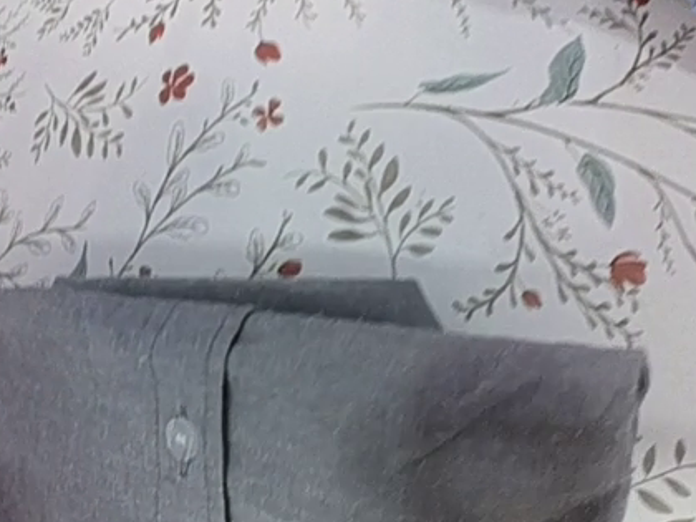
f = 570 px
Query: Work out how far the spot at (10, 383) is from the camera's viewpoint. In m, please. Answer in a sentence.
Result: The spot at (10, 383) sits 0.17m from the camera.
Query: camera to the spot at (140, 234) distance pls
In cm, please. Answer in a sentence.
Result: The estimated depth of the spot at (140, 234) from the camera is 20cm.
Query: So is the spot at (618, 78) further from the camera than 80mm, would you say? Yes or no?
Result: yes
